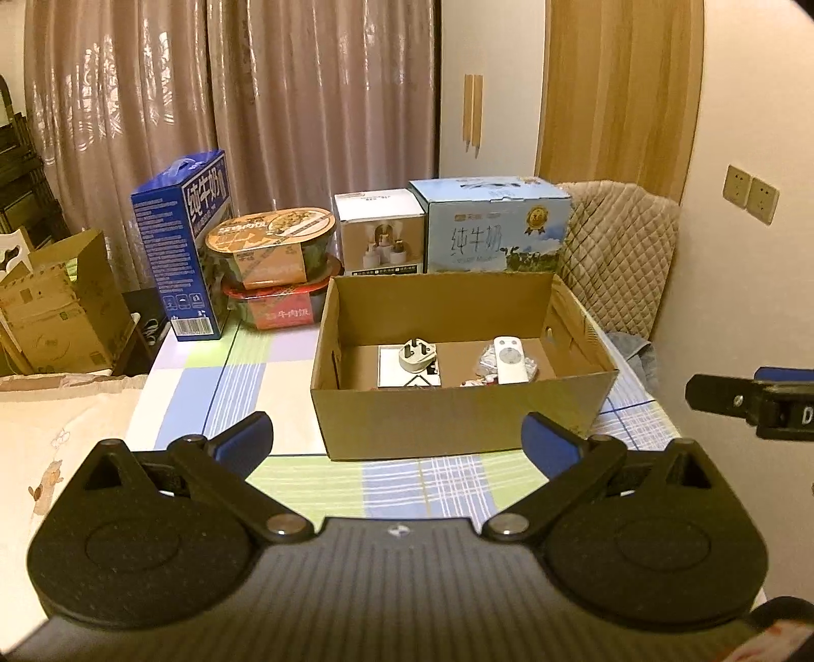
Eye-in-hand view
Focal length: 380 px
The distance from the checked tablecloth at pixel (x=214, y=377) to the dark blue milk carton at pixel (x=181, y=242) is 212 mm.
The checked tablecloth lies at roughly 536 mm from the camera.
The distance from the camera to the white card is 554 mm.
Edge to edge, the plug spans 53 mm.
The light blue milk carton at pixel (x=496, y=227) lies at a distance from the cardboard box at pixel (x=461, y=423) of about 351 mm.
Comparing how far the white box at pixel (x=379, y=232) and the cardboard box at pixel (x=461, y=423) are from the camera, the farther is the white box.
